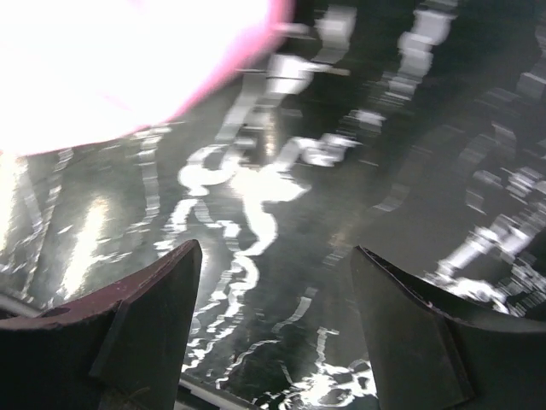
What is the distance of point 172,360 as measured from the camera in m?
0.112

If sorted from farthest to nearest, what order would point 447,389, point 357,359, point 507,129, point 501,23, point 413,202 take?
point 357,359, point 413,202, point 507,129, point 501,23, point 447,389

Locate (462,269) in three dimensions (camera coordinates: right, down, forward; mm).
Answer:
(115, 38, 205)

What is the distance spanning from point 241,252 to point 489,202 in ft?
0.485

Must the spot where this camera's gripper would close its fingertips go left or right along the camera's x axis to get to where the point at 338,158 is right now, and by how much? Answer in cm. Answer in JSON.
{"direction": "right", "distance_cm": 3.5}

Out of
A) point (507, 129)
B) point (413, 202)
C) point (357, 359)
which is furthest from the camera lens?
point (357, 359)

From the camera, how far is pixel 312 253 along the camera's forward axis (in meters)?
0.212

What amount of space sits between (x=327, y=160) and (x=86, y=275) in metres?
0.195

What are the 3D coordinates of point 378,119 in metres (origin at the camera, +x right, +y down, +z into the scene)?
(0.051, -0.045, 0.167)

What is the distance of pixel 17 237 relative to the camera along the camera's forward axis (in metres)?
0.234

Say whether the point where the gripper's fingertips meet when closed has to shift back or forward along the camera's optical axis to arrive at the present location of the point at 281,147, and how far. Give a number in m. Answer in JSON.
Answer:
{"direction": "forward", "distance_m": 0.031}

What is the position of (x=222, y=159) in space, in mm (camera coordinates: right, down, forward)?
(-30, -28, 187)

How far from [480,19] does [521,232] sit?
0.118 meters

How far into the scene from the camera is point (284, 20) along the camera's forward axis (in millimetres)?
150

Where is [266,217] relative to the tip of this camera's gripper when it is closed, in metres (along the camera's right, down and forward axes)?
(-0.004, -0.014, 0.053)

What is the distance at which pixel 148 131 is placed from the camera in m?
0.184

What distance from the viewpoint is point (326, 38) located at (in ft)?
0.499

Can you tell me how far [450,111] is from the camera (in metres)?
0.161

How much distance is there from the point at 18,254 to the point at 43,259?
0.062 ft

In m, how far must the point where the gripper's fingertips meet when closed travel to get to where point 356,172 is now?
0.068

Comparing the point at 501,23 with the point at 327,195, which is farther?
the point at 327,195

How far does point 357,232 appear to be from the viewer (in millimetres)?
201

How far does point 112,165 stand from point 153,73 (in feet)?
0.205

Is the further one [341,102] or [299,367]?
[299,367]

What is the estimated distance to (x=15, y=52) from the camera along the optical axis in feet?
0.562

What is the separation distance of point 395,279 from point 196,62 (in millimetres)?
136

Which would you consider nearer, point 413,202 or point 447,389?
point 447,389
